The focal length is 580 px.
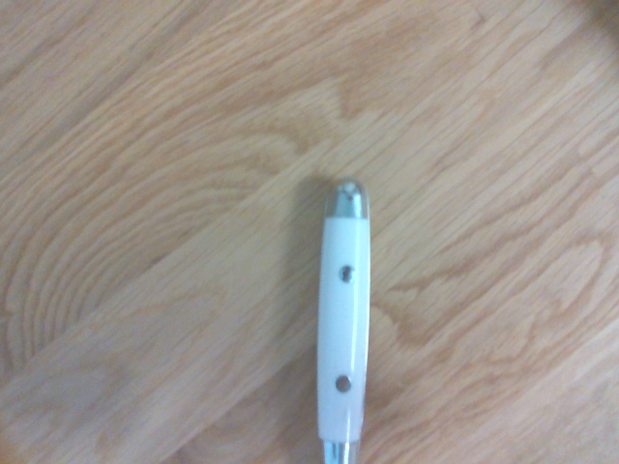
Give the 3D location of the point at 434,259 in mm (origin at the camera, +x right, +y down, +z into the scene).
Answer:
(40, 11, 188)

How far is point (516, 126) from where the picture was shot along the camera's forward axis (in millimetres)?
189

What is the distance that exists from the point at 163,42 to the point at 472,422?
156 mm

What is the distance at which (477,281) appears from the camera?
188 mm

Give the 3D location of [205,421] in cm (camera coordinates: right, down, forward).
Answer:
(-3.3, 6.2, 18.6)

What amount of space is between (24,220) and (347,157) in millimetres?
104

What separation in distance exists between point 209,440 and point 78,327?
0.178ft

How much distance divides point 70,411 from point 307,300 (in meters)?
0.08

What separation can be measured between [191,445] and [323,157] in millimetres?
100

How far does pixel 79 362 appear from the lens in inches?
7.32

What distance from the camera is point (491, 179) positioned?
0.620 ft

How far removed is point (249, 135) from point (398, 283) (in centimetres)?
6.8

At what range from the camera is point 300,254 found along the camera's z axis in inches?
7.39

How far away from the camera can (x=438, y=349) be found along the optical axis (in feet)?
0.61

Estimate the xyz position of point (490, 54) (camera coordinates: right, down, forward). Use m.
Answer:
(0.058, -0.055, 0.190)

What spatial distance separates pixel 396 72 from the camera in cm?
18.9

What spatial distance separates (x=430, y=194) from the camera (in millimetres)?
189

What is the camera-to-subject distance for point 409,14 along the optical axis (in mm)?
190
